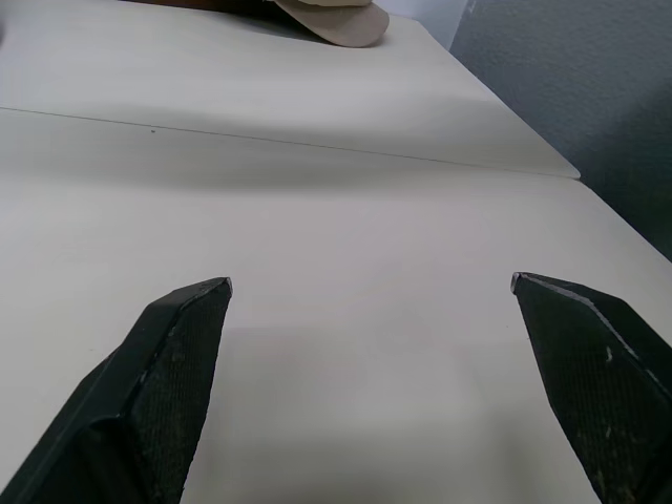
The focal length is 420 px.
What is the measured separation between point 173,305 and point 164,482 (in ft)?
0.096

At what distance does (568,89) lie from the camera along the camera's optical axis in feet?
1.727

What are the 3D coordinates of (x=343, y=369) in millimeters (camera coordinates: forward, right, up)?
(131, 4, -37)

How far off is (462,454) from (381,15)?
1.602ft

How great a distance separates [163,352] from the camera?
0.065 metres

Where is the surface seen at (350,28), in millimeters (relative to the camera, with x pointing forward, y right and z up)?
(432, 20, 236)

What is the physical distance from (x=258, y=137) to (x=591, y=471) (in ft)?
0.758

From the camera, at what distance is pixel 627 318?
69 mm

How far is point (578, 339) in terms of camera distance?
0.247 feet

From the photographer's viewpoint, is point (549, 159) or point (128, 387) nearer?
point (128, 387)

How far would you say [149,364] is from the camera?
2.46 inches

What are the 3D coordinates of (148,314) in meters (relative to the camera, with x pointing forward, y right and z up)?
(0.074, -0.033, -0.011)

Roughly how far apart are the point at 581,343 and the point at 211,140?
21.7 cm

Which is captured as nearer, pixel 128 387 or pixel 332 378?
pixel 128 387

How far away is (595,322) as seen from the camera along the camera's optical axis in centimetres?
7.1

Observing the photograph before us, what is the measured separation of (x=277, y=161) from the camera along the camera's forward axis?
0.776 feet

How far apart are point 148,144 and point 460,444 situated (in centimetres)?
20.7

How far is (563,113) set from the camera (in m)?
0.537

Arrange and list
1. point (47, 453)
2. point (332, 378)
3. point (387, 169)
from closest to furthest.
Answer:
point (47, 453) < point (332, 378) < point (387, 169)

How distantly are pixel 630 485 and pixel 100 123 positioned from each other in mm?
266

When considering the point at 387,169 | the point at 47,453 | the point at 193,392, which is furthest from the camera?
the point at 387,169

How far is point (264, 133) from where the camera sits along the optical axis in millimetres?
257
